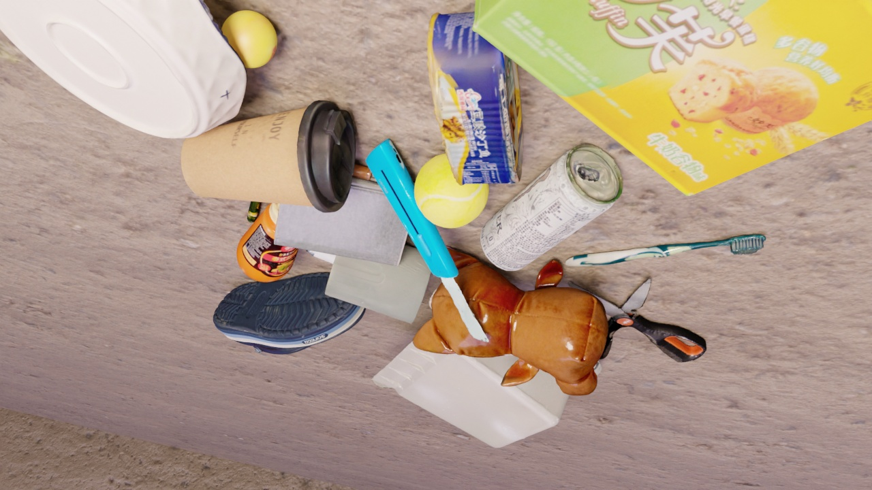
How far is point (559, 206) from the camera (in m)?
0.528
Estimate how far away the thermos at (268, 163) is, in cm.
53.2
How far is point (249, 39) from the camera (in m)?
0.438
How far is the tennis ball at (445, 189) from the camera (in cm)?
54.8
